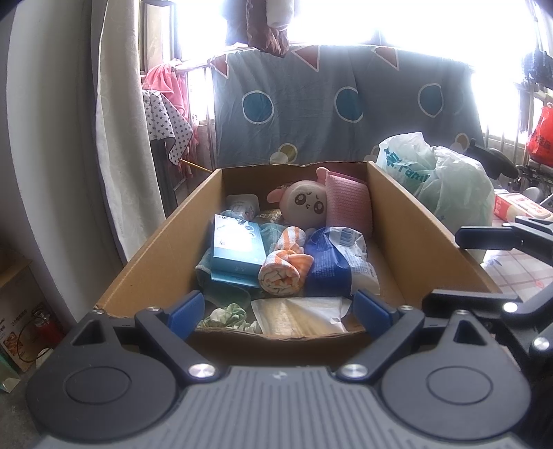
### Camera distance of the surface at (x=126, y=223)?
Roughly 0.71m.

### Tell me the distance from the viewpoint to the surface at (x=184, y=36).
The camera is 1.52m from the surface at (x=184, y=36).

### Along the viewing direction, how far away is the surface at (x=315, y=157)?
1.57m.

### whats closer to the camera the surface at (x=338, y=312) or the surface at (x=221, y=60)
The surface at (x=338, y=312) is closer.

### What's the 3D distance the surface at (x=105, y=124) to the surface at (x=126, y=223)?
The distance is about 0.32m.

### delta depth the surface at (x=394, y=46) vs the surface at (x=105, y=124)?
I'd say 0.66m.

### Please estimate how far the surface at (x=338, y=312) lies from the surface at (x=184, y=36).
roughly 2.31m

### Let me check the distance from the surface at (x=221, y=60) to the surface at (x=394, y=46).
Roughly 1.17m.

